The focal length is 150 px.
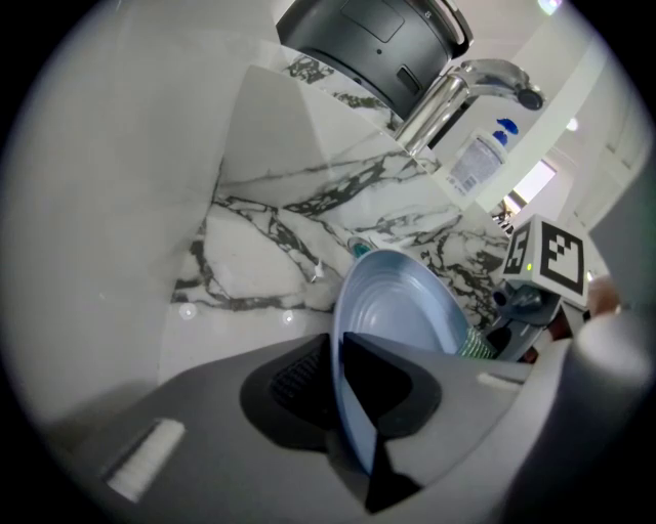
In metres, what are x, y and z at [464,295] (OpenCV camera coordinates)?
(0.255, 0.067, 0.235)

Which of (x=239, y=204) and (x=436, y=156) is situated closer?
(x=239, y=204)

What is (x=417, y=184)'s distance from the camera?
0.181 metres

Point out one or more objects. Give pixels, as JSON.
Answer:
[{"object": "green mesh scrubber", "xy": [473, 346]}, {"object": "dark grey round appliance", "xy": [374, 40]}]

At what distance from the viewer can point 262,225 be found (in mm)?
148

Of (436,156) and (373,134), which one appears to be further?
(436,156)

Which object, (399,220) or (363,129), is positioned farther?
(399,220)

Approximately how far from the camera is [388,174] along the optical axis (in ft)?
0.540

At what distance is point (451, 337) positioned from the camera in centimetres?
18.3

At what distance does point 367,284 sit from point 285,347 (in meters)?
0.102

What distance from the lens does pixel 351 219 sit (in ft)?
0.709

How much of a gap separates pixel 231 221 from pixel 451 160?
0.346 metres

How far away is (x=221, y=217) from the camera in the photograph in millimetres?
127

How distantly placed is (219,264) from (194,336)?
5.4cm

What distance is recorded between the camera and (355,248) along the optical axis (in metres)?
0.211

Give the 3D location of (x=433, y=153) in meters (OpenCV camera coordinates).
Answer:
(0.185, -0.194, 0.215)

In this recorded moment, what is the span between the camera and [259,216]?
153 mm

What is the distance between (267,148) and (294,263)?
4.47 inches
